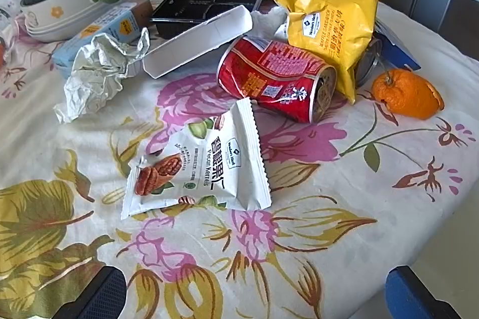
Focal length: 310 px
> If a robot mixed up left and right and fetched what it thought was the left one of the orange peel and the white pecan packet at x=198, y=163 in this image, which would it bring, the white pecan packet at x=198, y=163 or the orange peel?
The orange peel.
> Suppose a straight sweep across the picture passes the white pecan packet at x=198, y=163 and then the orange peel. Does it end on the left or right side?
Right.
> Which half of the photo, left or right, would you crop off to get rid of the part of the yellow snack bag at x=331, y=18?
Right.
